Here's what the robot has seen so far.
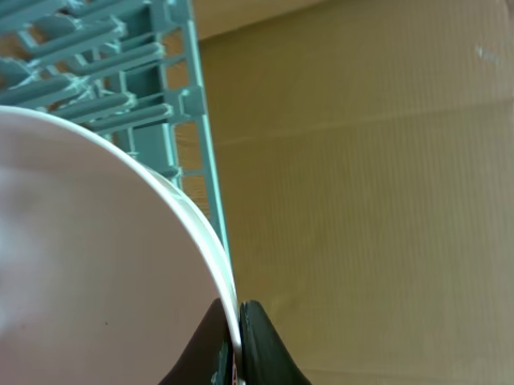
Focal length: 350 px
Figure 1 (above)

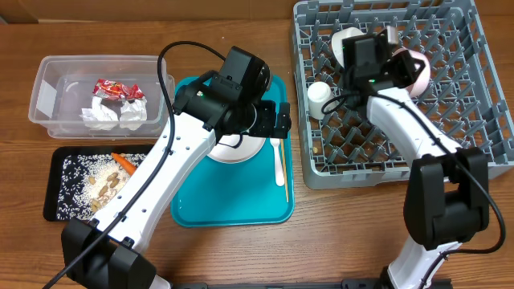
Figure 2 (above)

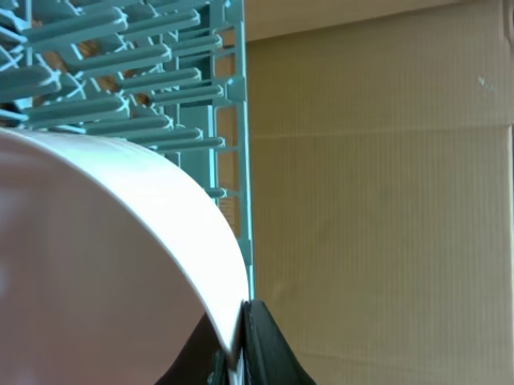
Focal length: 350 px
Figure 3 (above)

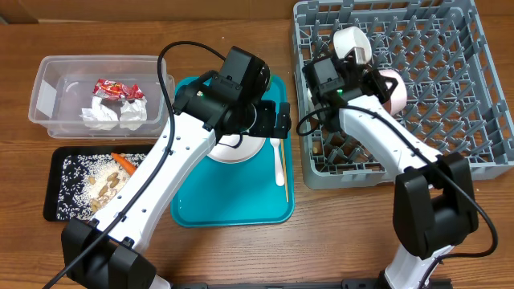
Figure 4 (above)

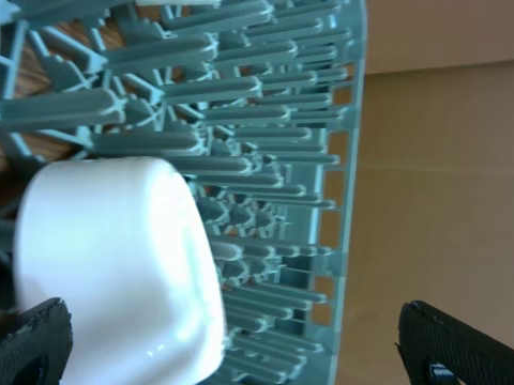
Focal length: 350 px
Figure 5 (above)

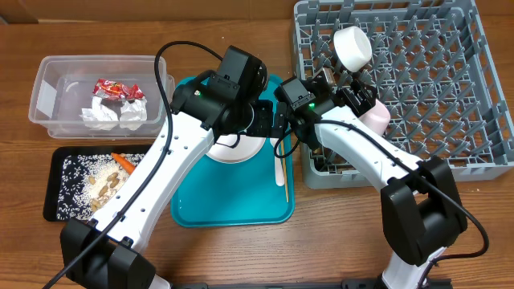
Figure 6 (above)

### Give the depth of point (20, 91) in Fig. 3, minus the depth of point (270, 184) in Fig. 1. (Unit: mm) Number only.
-427

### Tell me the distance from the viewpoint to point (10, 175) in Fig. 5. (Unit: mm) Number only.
168

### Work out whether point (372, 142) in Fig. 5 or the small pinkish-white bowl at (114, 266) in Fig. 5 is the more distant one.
point (372, 142) in Fig. 5

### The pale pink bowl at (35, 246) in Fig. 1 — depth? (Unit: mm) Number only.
129

